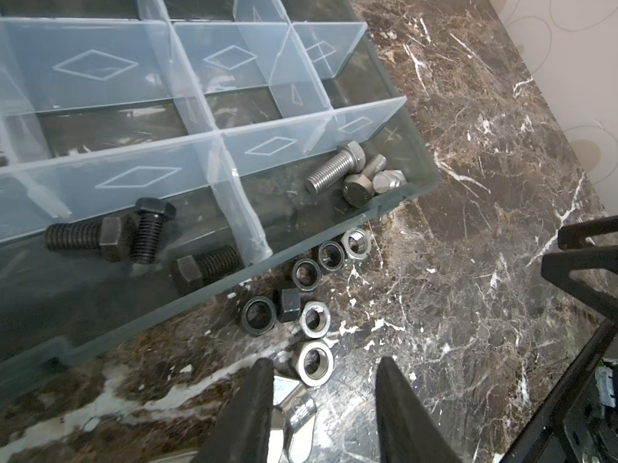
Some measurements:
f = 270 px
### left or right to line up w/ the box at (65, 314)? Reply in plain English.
To center on the box at (65, 314), the arm must translate left.

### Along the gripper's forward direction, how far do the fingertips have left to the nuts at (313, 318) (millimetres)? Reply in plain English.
In the pointing direction, the distance still to close between the jaws and the nuts at (313, 318) is 75 mm.

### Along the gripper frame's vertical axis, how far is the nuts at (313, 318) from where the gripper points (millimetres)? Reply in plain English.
In the end effector's frame, the vertical correction needed to align with the nuts at (313, 318) is 49 mm down.

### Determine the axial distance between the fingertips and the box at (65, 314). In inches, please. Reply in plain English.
Counting only the direction the gripper points, the box at (65, 314) is ahead of the jaw tips by 1.6 in.

